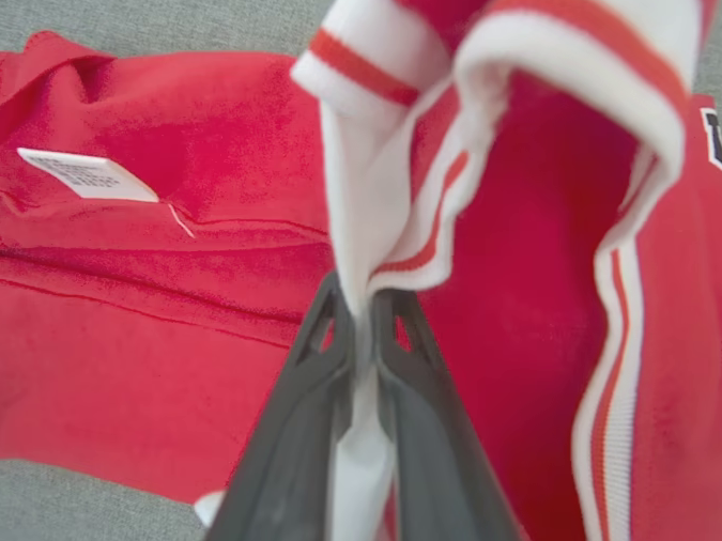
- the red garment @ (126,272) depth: 19 cm
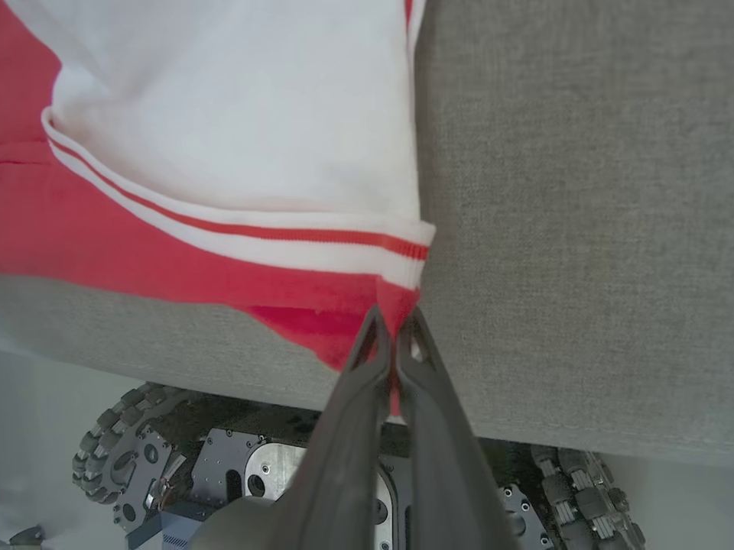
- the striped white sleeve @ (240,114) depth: 13 cm
